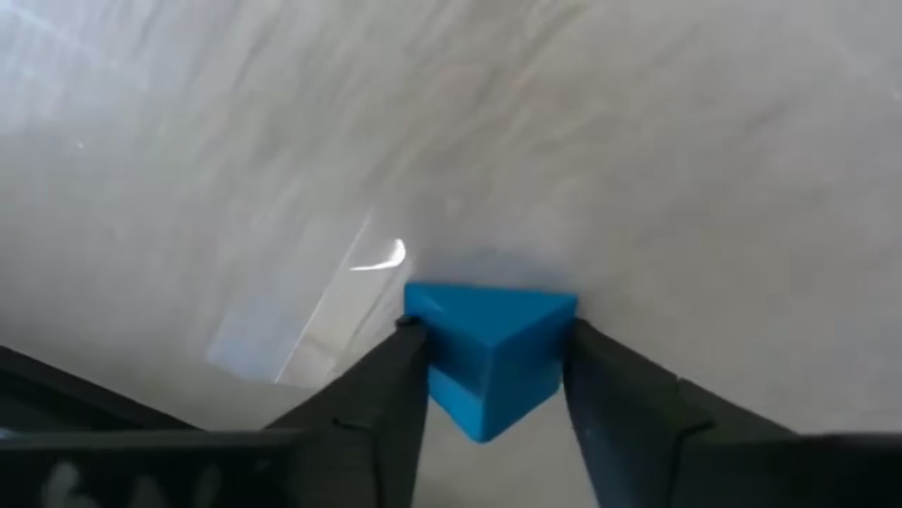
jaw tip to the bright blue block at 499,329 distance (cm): 1.5
